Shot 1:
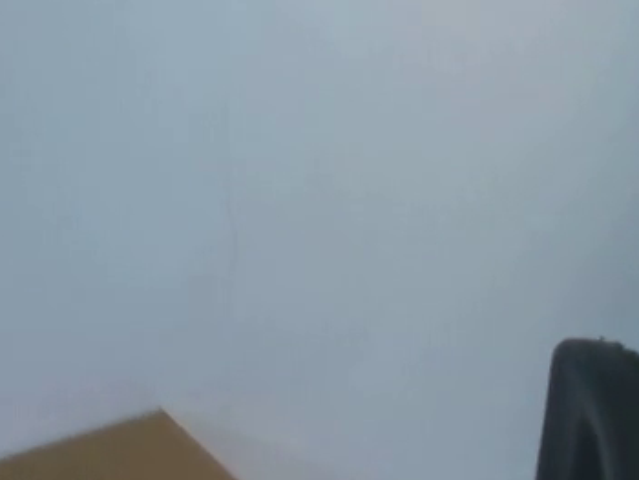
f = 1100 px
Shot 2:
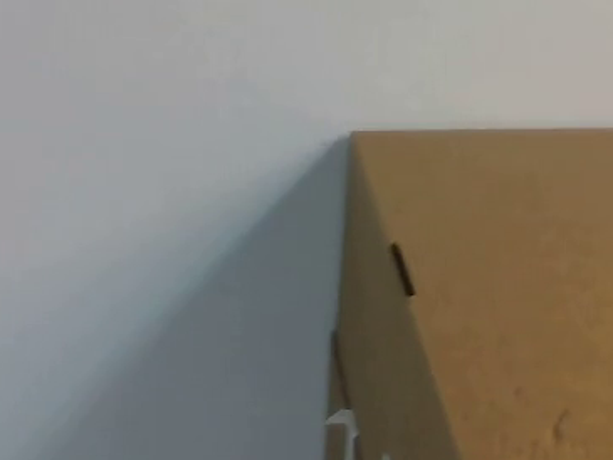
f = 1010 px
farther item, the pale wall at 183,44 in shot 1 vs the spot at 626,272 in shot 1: the spot at 626,272 in shot 1
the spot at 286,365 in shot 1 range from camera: 76.5 cm
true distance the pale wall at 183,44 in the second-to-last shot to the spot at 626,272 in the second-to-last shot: 48.1 cm
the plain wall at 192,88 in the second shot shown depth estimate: 54.7 cm
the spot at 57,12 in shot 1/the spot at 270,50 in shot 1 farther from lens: the spot at 270,50 in shot 1
